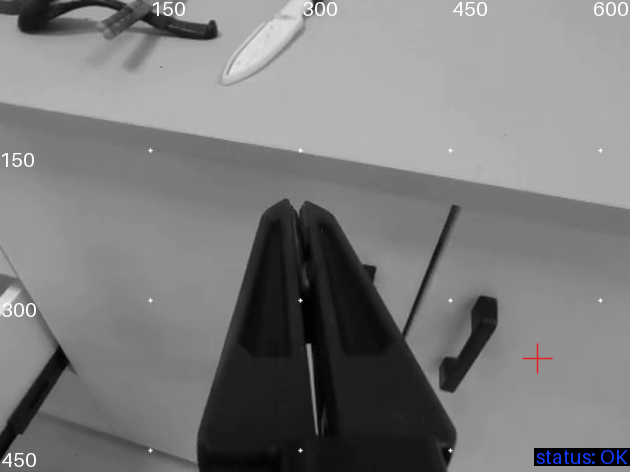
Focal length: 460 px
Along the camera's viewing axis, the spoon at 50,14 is 13.6 inches out.
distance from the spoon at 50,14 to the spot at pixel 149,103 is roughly 6.3 inches
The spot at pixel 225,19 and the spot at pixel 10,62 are 7.1 inches apart.
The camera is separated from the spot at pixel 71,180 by 12.9 inches.
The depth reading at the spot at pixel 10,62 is 12.3 inches.
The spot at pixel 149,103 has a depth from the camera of 11.0 inches.
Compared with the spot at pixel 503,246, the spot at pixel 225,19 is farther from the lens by 3.6 inches.
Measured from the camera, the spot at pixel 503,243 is 11.8 inches away.
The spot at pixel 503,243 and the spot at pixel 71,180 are 12.1 inches apart.
